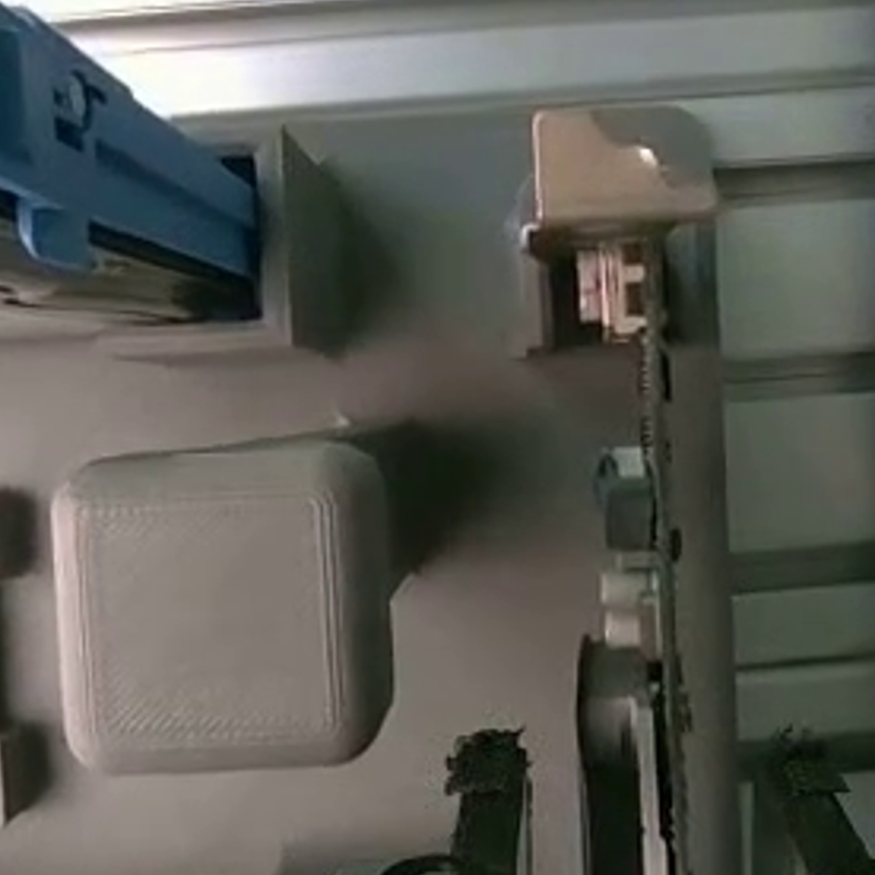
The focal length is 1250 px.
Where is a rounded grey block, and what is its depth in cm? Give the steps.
Location: (223, 603)
Edge pixels: (58, 615), (391, 598)
Apparent size = sqrt((391 - 58)^2 + (615 - 598)^2) = 333 px
Physical size: about 3.0 cm
Distance = focal length * physical size / apparent size = 1250 * 3.0 / 333 = 11.3 cm
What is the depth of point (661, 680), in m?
0.183
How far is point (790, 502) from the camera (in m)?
0.261
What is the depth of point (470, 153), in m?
0.253
